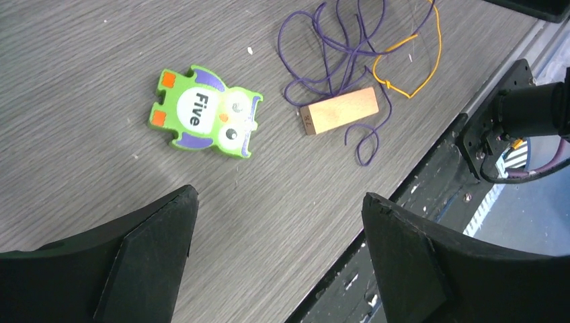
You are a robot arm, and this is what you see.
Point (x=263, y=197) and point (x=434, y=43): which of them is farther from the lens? Point (x=434, y=43).
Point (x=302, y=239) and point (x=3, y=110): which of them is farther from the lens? Point (x=302, y=239).
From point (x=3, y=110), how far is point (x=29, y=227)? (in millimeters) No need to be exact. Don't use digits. Sixty-six millimetres.
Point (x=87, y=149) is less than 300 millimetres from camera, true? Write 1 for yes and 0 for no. 1
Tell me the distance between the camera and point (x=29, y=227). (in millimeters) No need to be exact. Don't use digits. One hundred sixty-two millimetres.
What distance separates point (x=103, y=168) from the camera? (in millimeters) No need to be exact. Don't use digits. One hundred seventy-nine millimetres.
